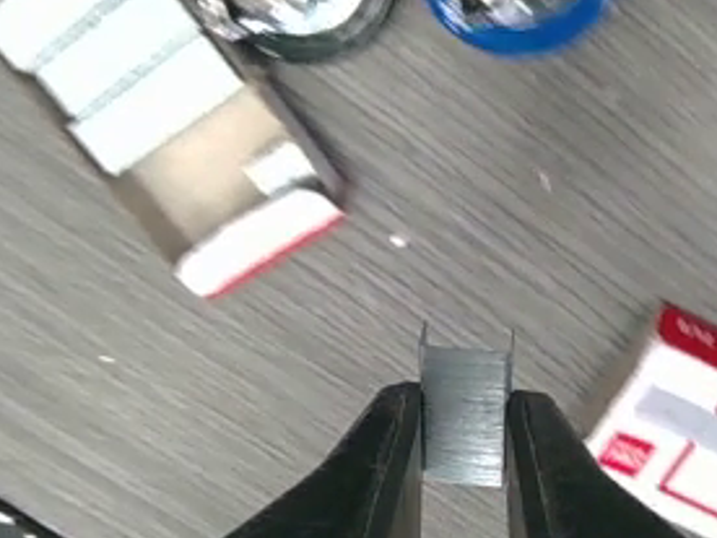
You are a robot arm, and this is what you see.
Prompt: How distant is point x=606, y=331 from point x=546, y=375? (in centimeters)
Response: 1.7 cm

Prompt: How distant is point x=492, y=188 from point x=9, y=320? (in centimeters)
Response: 11.8 cm

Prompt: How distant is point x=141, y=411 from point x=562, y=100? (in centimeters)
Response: 12.5 cm

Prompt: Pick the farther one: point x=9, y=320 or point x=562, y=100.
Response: Point x=9, y=320

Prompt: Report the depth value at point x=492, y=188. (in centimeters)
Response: 20.3 cm

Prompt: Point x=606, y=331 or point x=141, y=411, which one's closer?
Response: Point x=606, y=331

